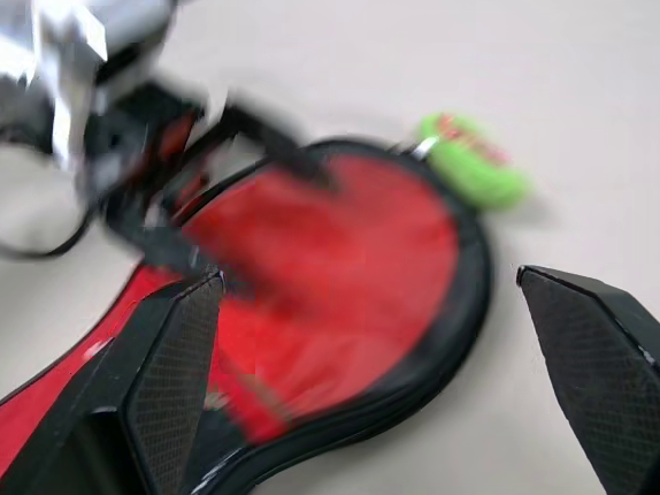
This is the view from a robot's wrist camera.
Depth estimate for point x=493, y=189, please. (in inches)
9.9 in
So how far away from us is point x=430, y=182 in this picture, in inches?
10.4 in
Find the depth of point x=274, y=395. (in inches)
7.8 in
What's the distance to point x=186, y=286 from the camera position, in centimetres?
8.8 cm
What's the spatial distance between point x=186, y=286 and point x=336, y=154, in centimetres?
20.7 cm
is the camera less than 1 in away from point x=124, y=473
no
